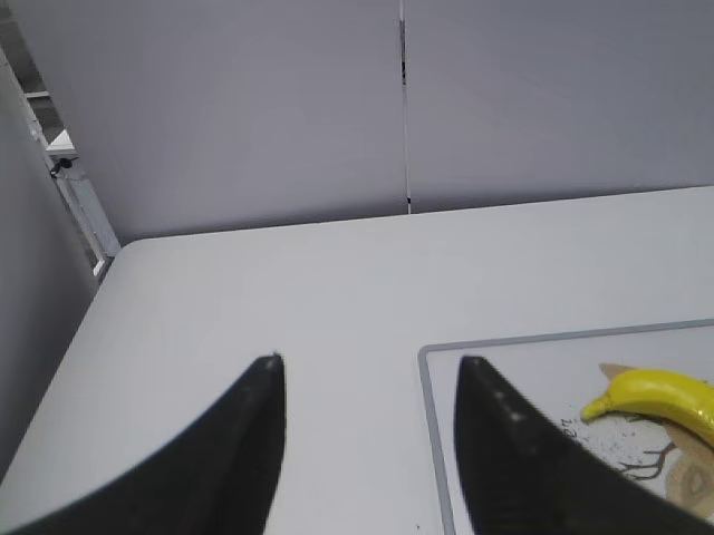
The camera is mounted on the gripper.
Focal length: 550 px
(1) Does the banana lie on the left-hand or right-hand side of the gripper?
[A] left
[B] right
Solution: [B]
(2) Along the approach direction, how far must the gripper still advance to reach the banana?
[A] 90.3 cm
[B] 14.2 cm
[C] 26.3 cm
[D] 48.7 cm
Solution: [C]
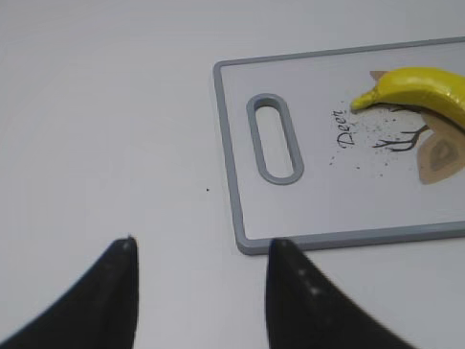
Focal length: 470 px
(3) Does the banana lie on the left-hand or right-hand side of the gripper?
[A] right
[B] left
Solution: [A]
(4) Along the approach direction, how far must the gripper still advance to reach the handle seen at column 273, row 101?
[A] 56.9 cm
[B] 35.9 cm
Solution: [B]
